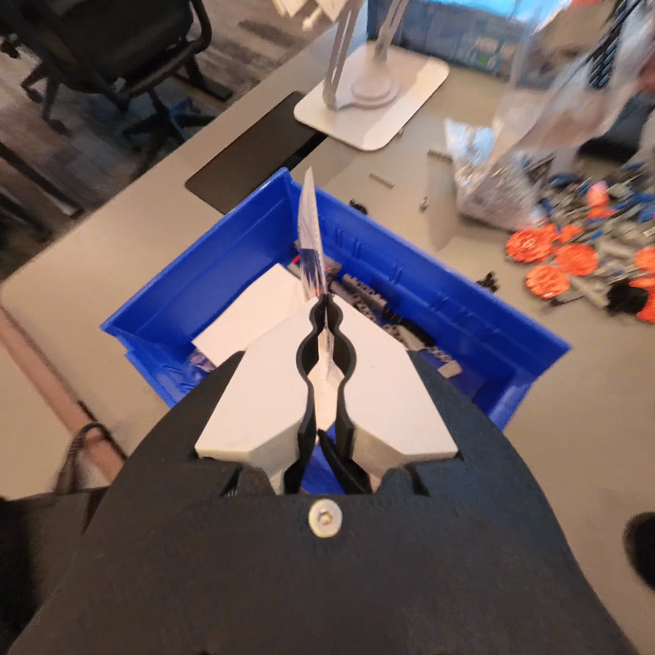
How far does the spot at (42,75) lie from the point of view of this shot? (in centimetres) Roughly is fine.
Maybe 156 centimetres.

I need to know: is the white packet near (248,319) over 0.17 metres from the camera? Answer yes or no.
yes

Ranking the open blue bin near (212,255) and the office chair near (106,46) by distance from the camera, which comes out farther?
I think the office chair.

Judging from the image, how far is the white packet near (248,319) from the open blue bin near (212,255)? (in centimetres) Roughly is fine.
Straight line: 8 centimetres.

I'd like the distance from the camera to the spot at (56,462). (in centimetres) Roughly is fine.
25 centimetres, roughly.

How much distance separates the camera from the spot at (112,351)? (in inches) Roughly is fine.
13 inches from the camera.

